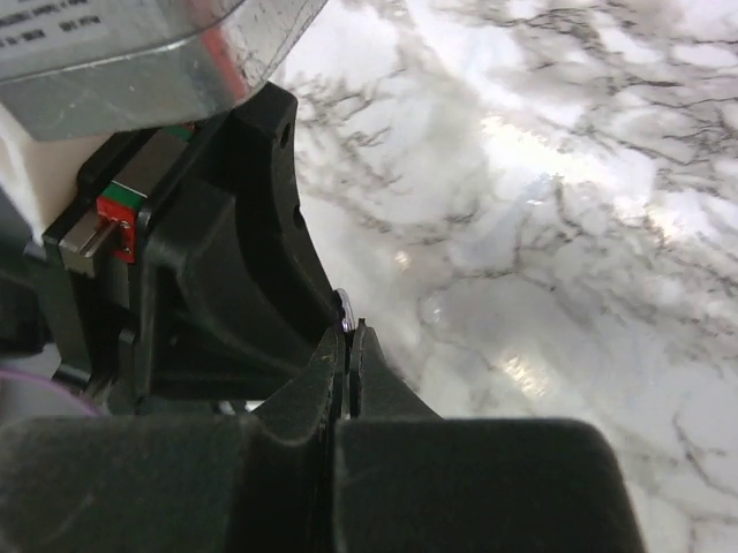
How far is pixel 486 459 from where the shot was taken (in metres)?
0.03

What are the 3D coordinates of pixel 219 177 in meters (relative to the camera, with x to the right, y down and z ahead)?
(-0.043, -0.028, 0.126)

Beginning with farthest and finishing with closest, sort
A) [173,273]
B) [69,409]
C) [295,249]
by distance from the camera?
[69,409], [295,249], [173,273]

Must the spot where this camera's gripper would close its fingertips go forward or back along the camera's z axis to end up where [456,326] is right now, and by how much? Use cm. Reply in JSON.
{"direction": "forward", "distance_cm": 8.9}

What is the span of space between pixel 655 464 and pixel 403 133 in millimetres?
205

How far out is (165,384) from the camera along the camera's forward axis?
0.491ft

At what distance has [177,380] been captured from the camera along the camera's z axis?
0.496ft

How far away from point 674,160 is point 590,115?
0.134 ft

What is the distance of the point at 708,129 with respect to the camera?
179mm

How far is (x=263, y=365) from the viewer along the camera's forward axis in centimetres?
14.9

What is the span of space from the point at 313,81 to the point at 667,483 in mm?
299

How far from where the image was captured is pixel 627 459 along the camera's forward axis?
189 mm

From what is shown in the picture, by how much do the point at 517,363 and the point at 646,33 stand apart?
157mm

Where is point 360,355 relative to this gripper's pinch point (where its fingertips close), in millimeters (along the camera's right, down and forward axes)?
(3, 0, -33)

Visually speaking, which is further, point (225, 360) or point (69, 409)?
point (69, 409)

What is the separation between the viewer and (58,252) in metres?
0.09

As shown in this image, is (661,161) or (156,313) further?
(661,161)

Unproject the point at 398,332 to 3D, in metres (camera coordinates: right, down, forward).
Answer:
(0.015, 0.030, 0.259)

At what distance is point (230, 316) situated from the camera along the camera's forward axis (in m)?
0.12

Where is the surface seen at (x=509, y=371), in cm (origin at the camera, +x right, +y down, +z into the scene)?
(6.7, 4.5, 22.0)

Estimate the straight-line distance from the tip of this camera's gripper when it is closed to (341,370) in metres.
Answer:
0.04

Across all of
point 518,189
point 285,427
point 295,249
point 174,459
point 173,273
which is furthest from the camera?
point 518,189

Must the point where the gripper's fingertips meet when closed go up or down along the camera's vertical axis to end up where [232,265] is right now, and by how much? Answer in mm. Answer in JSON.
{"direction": "up", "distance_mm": 23}

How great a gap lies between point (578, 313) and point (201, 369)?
160 millimetres

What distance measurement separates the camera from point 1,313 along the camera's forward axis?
1.120 ft

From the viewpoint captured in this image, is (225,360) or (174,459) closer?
(174,459)

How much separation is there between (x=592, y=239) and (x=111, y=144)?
0.19 metres
